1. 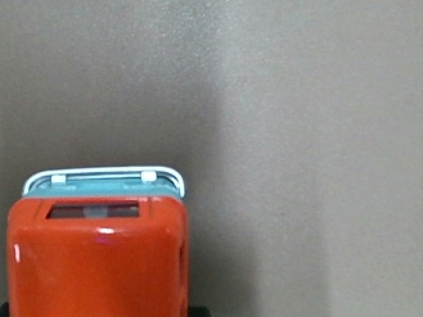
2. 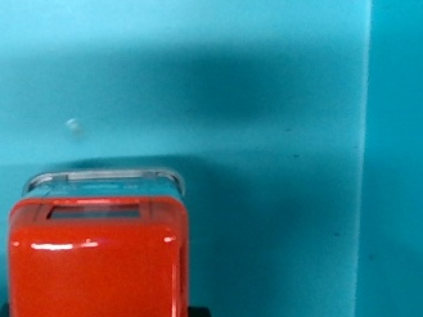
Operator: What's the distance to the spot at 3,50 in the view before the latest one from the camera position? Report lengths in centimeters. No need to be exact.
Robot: 16 centimetres
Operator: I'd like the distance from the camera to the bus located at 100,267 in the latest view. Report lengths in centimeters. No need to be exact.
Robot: 12 centimetres
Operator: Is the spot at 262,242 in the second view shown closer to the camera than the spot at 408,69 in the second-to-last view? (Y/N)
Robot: N
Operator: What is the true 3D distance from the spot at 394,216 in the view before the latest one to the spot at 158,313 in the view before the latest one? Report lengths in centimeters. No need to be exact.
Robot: 10 centimetres
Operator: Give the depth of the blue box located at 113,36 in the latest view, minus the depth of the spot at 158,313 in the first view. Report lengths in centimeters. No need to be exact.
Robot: 6 centimetres
